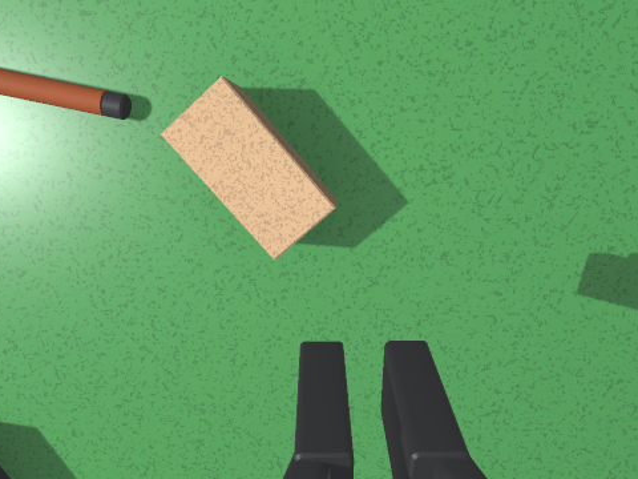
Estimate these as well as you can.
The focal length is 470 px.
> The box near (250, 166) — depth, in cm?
18.4 centimeters or so.
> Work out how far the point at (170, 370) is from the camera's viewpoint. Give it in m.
I'd say 0.243 meters.
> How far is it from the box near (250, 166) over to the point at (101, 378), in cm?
Just about 14.5 centimeters.
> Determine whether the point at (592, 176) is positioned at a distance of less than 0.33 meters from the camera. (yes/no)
Yes
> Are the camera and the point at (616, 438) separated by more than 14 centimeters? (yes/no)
Yes
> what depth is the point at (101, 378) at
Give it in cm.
It's roughly 24.5 centimeters from the lens.
